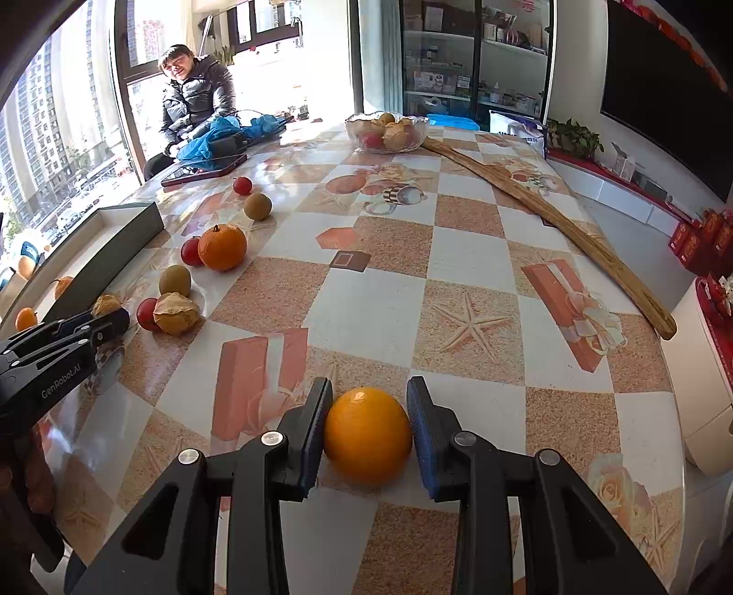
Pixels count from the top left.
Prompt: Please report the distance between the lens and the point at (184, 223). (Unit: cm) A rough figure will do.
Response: I'd say 25 cm.

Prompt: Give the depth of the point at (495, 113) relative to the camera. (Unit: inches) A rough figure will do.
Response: 47 in from the camera.

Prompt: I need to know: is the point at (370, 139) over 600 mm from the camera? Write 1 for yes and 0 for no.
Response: 0

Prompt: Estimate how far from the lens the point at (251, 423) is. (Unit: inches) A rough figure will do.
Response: Looks like 5 in.

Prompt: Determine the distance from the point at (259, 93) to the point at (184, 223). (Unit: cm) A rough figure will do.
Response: Around 158 cm, point to point.

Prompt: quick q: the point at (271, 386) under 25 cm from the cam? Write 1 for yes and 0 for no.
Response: 1

